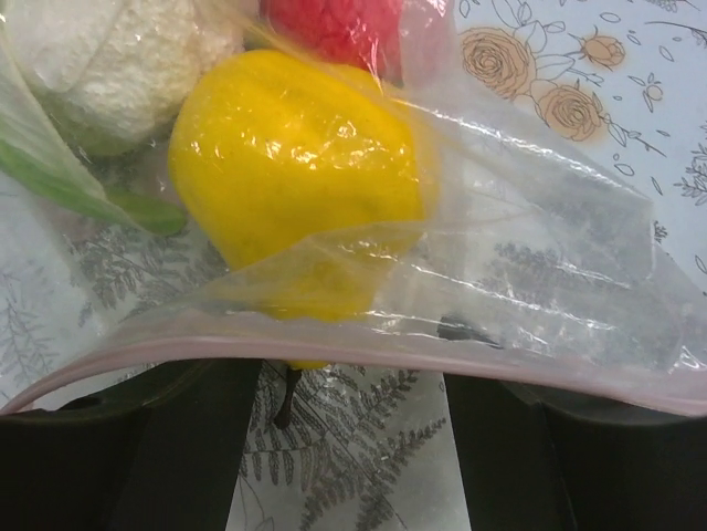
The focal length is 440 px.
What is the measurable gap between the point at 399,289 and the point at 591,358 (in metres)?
0.08

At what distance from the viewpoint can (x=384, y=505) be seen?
144 millimetres

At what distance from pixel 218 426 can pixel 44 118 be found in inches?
3.59

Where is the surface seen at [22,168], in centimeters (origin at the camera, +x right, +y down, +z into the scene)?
(-9.6, -2.9, 12.4)

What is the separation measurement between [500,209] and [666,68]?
0.380 ft

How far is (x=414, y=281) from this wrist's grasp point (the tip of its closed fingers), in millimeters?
28

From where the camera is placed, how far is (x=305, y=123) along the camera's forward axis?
116 millimetres

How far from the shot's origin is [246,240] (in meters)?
0.12

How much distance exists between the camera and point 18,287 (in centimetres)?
15.1

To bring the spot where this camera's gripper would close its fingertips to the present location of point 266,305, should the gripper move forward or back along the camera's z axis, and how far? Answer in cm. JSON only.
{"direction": "back", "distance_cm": 2.1}

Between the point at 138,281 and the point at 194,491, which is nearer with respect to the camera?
the point at 194,491

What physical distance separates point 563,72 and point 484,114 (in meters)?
0.05

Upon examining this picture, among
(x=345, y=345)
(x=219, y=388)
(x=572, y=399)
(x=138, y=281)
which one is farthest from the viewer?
(x=138, y=281)

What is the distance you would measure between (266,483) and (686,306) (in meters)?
0.17

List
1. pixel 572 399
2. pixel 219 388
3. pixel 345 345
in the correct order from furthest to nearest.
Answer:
pixel 345 345 → pixel 219 388 → pixel 572 399

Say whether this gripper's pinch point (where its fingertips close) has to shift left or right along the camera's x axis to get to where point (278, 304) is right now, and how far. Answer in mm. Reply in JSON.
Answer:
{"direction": "left", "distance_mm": 21}

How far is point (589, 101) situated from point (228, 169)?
0.16 m

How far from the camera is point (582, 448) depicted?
56 millimetres

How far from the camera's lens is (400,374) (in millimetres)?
155

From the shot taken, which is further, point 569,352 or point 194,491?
point 569,352

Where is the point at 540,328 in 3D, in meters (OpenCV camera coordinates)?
(0.069, 0.021, 0.159)

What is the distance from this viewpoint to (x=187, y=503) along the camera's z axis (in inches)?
3.33

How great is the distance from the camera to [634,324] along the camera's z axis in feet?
0.54

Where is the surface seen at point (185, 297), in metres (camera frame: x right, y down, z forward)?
(-0.060, 0.009, 0.154)

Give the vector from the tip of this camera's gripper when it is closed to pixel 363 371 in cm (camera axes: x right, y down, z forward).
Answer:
(0.5, 1.7, 0.5)

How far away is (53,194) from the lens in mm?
131

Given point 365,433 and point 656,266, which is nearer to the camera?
point 365,433
